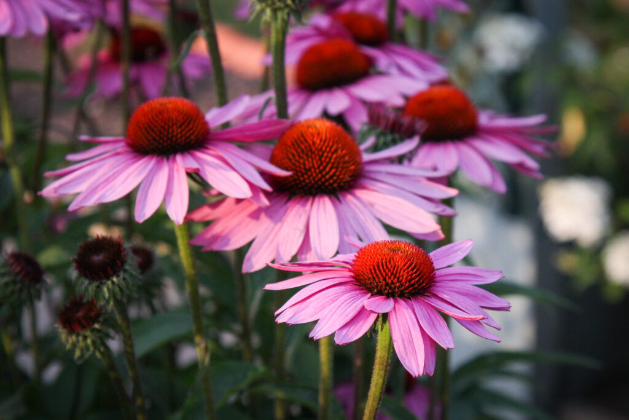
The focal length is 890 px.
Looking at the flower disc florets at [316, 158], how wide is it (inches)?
1.3 in
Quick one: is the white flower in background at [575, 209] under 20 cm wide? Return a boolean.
True
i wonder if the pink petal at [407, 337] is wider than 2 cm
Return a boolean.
False
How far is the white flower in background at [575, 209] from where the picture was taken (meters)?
0.762 m
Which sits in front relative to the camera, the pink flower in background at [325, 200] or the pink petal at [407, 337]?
The pink petal
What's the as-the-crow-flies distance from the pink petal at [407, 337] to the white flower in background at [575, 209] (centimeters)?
53.2 cm
